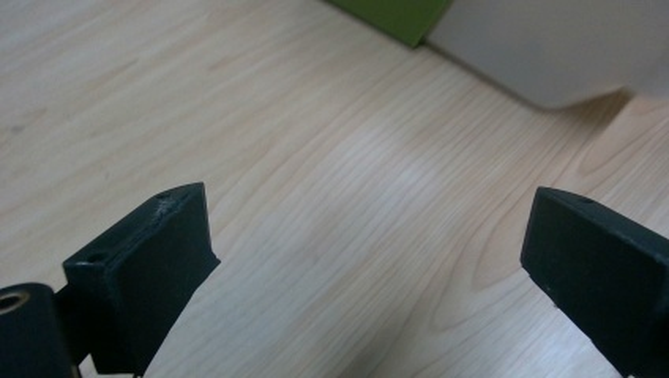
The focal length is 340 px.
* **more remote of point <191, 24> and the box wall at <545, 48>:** Point <191, 24>
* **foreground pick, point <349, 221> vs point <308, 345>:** Point <308, 345>
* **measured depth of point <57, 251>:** 18.2 cm
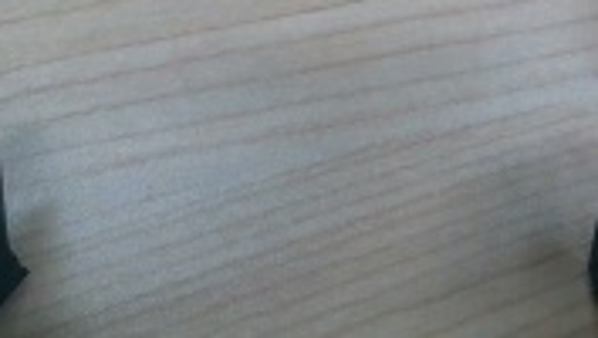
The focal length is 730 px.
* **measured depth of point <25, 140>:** 10.5 cm
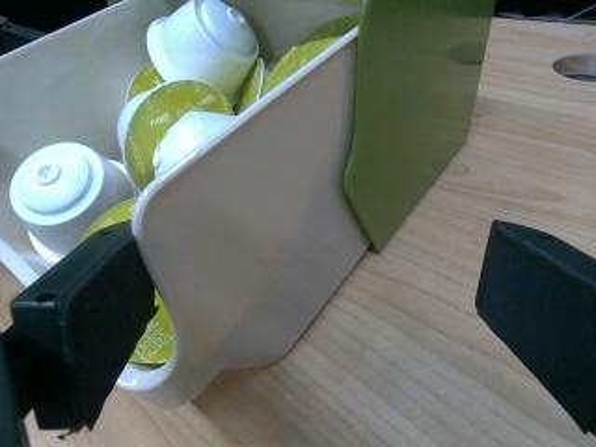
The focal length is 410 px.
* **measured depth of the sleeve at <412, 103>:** 17.3 cm
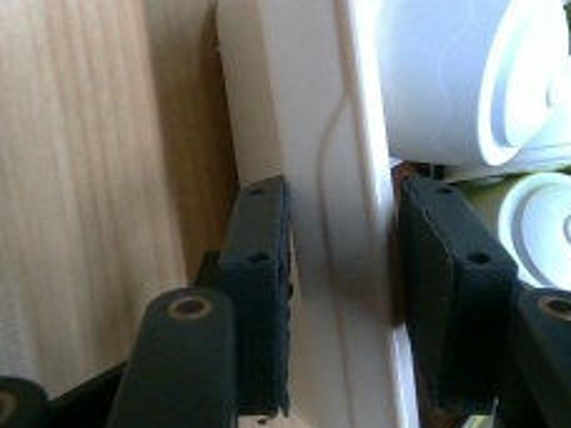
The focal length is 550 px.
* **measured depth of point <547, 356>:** 6.0 cm
